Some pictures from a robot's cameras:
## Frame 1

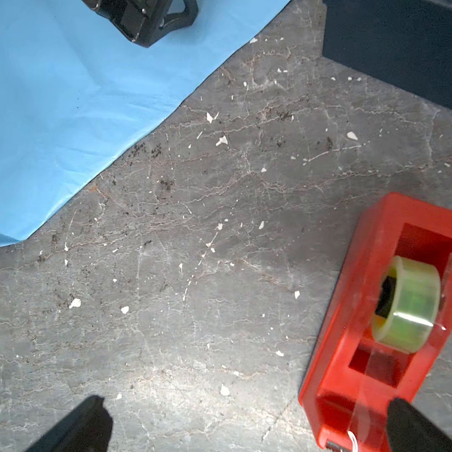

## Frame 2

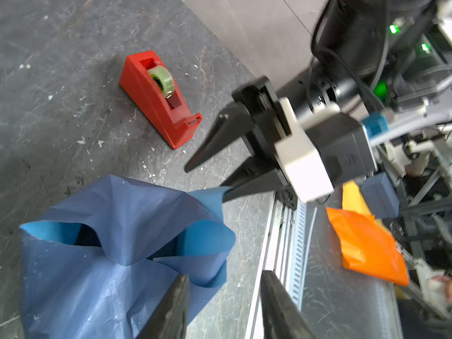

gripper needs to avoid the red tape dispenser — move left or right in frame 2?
right
